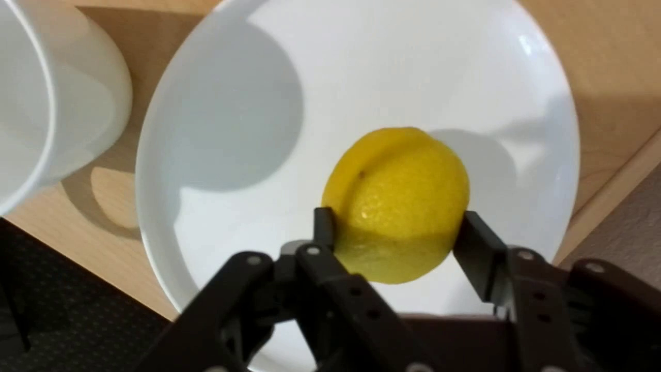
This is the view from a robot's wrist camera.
How much distance separates the camera from the lemon at pixel (398, 186), in millimeters? No need to be exact. Spell it out.
Answer: one hundred fifty millimetres
How much distance separates the camera from the spot at (303, 114), in millimeters? No need to be exact. Spell it out.
Answer: two hundred seventeen millimetres
How much distance separates the camera from the spot at (298, 75), in millimeters? No need to be exact. Spell it out.
Answer: two hundred ten millimetres
How much distance separates the camera from the spot at (588, 31), in millimeters? No need to be exact. Spell it out.
Answer: two hundred thirty-six millimetres
How much distance separates the camera from the spot at (171, 160), in millimeters? No need to be exact. Spell it out.
Answer: two hundred three millimetres
How much distance separates the camera from the spot at (449, 209), in millimeters? No need to be exact. Spell it out.
Answer: one hundred fifty-four millimetres
